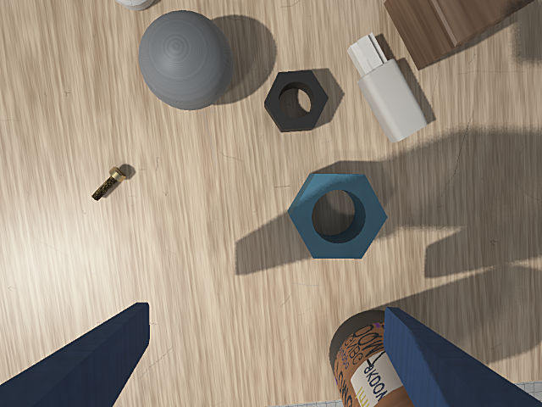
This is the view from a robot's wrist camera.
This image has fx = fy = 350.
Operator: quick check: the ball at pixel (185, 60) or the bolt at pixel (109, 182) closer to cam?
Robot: The ball.
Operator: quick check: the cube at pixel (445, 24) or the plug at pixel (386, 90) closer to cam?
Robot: The cube.
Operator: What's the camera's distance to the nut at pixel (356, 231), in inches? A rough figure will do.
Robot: 7 inches.
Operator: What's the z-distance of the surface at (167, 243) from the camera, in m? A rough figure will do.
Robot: 0.18 meters.
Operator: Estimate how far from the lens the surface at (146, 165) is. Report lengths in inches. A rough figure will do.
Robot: 7 inches.
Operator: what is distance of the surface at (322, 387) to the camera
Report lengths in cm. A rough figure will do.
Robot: 19 centimeters.
